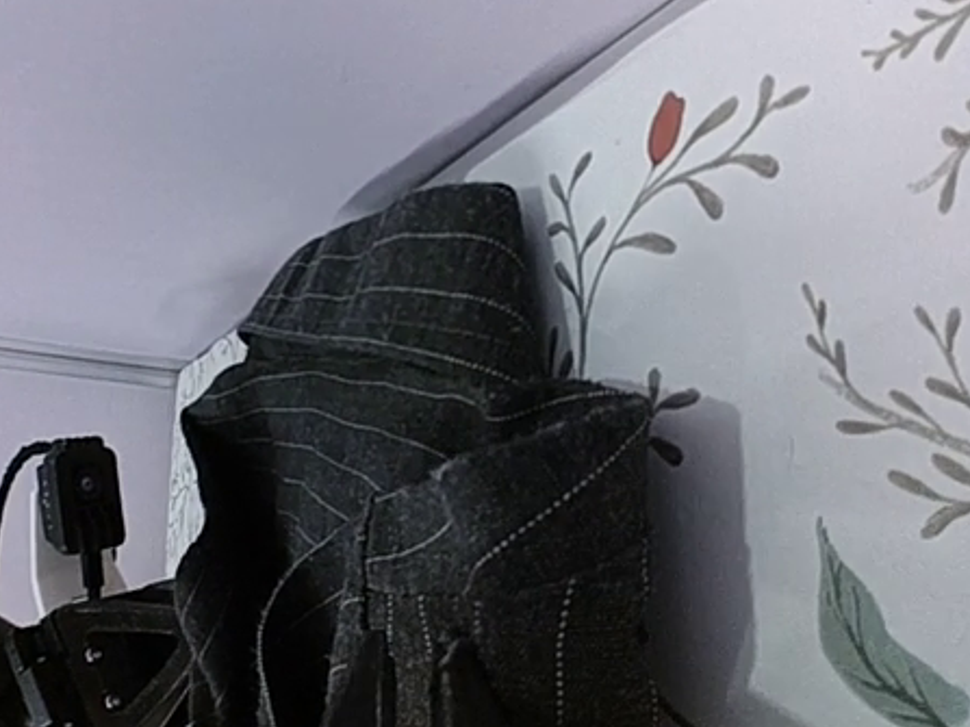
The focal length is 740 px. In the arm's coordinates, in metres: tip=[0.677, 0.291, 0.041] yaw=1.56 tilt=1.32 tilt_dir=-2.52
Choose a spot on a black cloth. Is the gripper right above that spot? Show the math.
Black cloth: at (409, 439)
Where the gripper would land: (586, 642)
Error right in the picture ≈ -0.031 m
Error up in the picture ≈ 0.041 m
Picture right, in the arm's axes = (cos(yaw), sin(yaw)) = (cos(1.56), sin(1.56)) = (0.011, 1.000)
Picture up, in the arm's axes = (-sin(yaw), cos(yaw)) = (-1.000, 0.011)
Move = error right · picture right + error up · picture up = -0.031 · (0.011, 1.000) + 0.041 · (-1.000, 0.011) = (-0.041, -0.031) m
Goal = tip + move = (0.677, 0.291) + (-0.041, -0.031) = (0.636, 0.260) m
Length of the move = √((-0.041)² + (-0.031)²) = 0.051 m
Lined up (within 0.02 m)? 0.051 ≥ 0.02, so no
